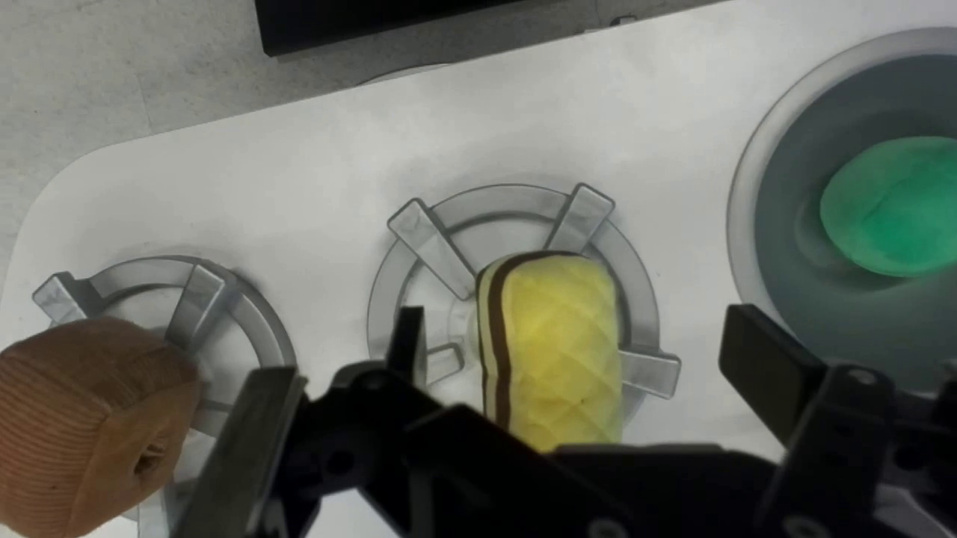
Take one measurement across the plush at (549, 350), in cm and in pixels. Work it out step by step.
True size ≈ 4.8 cm
Edges: (479, 357), (618, 345)
Size in the image = √((618 - 479)² + (357 - 345)²) = 140 px
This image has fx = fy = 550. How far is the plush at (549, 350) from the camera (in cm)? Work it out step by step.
Depth = focal length × true size / size in the image = 550 × 4.8 / 140 = 18.9 cm
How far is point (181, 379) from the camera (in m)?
0.226
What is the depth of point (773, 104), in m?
0.238
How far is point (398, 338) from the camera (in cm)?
13.6
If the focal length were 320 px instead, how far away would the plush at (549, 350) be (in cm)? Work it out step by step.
Depth = focal length × true size / size in the image = 320 × 4.8 / 140 = 11.0 cm
